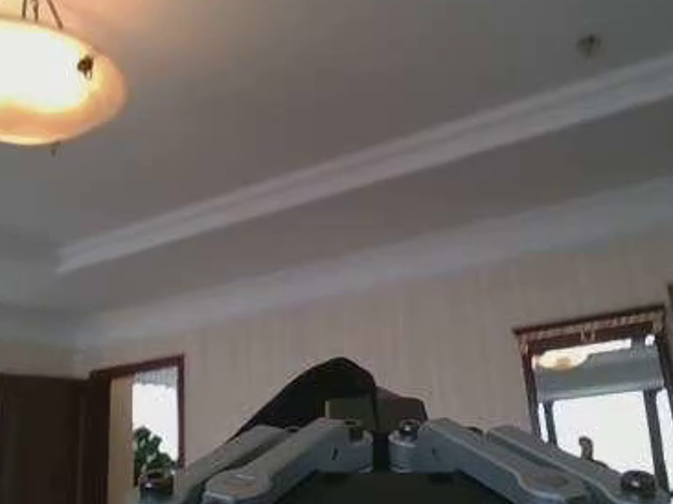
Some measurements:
(1) How far off is the surface at column 563, row 405 from whoever took this picture, in meters? Round it. Number only.
Solution: 3.5
(2) How far off is the ceiling light located at column 10, row 74 from whoever took this picture, in meters? Round it. Number only.
Solution: 1.8
(3) How far off is the surface at column 381, row 206 from whoever took this picture, in meters? Round it. Number only.
Solution: 3.6
(4) How far off is the surface at column 37, row 212 from whoever took this picture, in meters? Round it. Number only.
Solution: 3.6
(5) How far off is the surface at column 385, row 313 from whoever took this picture, in meters? Round it. Number only.
Solution: 4.2
(6) How far off is the surface at column 125, row 153 from whoever took this picture, in meters? Round it. Number only.
Solution: 3.1
